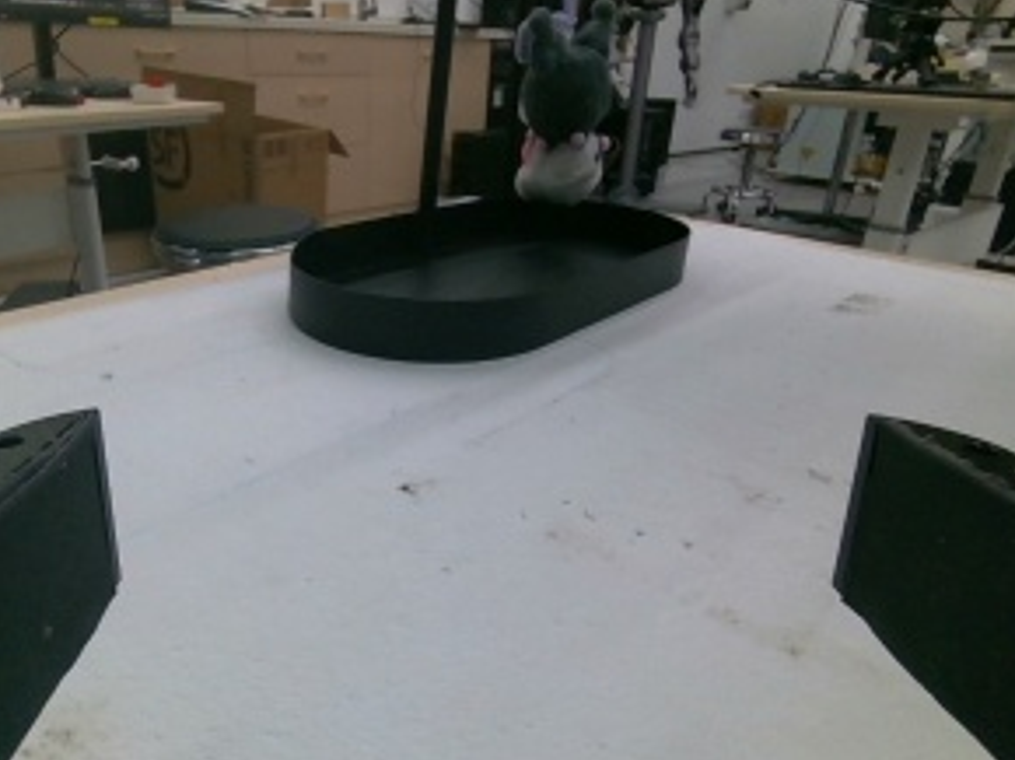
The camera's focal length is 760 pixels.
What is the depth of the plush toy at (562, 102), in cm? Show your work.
Real size: about 10.4 cm
Edges: (558, 201), (565, 37)
Size in pixels = sqrt((565 - 558)^2 + (201 - 37)^2) = 164 px
Distance from the camera = focal length * real size / size in pixels = 760 * 10.4 / 164 = 48.2 cm
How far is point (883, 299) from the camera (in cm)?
46.4
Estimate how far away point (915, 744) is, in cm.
16.5
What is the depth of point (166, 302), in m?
0.42
